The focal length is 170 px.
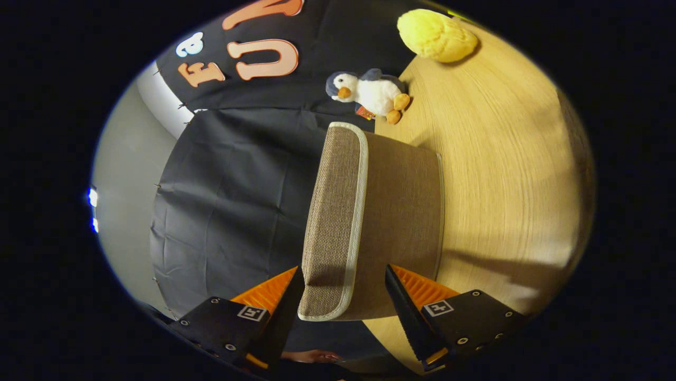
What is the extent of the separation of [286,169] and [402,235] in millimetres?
768

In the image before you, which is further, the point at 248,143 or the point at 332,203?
the point at 248,143

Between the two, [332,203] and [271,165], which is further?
[271,165]

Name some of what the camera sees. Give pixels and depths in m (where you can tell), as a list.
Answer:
- wood-grain table (507, 175)
- fuzzy yellow toy (435, 36)
- plush penguin (370, 92): 0.354 m
- woven fabric box (391, 212): 0.187 m

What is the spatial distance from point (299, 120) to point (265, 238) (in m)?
0.739

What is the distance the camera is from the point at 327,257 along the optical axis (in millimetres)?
143

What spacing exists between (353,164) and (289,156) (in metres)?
0.770

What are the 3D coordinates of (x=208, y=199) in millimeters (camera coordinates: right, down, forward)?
(-728, 13, 729)

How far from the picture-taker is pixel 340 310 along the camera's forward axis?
13.1 cm

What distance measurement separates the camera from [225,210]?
2.399ft

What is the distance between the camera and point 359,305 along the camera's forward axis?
0.490 ft

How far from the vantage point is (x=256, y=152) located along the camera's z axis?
32.62 inches

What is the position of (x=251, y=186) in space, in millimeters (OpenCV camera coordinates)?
(-468, -64, 786)

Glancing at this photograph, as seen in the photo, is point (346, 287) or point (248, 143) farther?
point (248, 143)

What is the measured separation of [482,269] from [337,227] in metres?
0.169

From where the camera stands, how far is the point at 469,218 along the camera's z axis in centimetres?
16.9

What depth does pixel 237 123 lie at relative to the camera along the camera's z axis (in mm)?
851

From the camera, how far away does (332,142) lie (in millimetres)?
171
